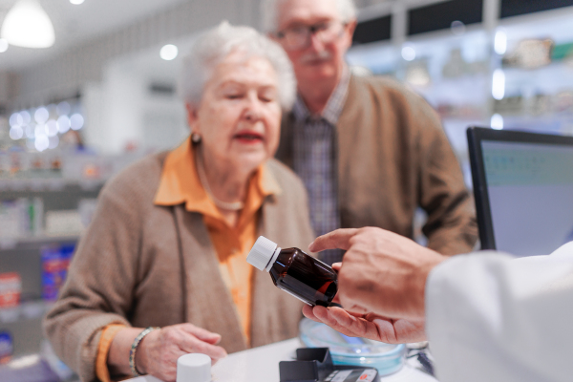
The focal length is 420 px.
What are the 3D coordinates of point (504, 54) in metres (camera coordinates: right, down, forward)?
(1.67, -1.04, 3.22)

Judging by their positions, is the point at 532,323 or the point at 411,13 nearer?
the point at 532,323

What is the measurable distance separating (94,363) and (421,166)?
1.27m

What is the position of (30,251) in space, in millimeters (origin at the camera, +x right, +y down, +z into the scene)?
(-1909, 451, 3133)

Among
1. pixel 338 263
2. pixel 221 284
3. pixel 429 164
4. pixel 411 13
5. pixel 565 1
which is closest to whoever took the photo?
pixel 338 263

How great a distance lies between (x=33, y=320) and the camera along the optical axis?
10.3 feet

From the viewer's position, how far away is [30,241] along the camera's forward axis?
9.97ft

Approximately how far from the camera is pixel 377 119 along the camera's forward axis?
1681 mm

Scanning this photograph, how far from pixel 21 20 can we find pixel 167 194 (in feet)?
6.03

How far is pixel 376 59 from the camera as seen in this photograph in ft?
13.3

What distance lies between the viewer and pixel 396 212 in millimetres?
1630

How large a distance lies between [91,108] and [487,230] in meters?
9.00

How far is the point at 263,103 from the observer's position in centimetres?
128

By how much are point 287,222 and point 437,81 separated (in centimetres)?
279

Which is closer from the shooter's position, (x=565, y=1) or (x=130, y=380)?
(x=130, y=380)

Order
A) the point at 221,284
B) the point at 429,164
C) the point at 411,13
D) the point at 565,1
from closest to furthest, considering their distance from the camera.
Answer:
the point at 221,284 < the point at 429,164 < the point at 565,1 < the point at 411,13

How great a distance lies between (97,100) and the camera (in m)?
8.64

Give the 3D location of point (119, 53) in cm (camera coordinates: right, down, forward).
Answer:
(-321, -264, 811)

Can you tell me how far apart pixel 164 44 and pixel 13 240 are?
5101mm

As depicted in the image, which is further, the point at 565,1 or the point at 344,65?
the point at 565,1

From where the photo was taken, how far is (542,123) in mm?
3170

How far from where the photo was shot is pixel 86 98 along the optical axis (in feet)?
28.2

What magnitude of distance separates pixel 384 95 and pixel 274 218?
72 cm
